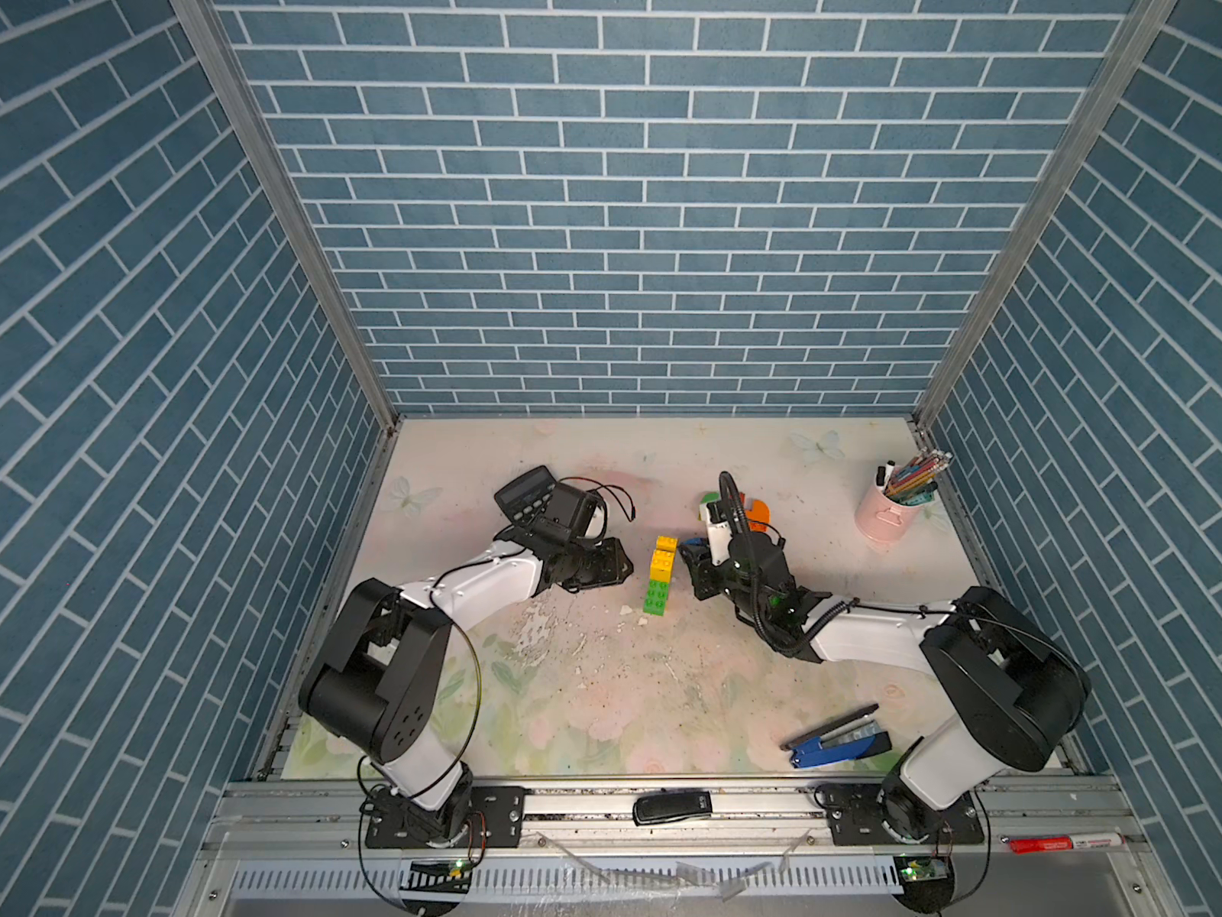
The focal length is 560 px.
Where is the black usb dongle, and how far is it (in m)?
(664, 805), 0.733 m
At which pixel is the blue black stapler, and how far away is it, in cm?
(838, 742), 80.1 cm
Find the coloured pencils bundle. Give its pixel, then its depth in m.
(911, 483), 0.970 m
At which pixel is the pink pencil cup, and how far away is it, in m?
(884, 519), 0.983 m
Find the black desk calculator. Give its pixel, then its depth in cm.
(512, 500), 105.8 cm
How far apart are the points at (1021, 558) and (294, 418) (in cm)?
126.1
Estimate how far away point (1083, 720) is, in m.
0.843
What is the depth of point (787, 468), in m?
1.152
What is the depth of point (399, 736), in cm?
46.3
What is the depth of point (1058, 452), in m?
0.885
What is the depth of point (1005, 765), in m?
0.480
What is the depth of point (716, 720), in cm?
83.8
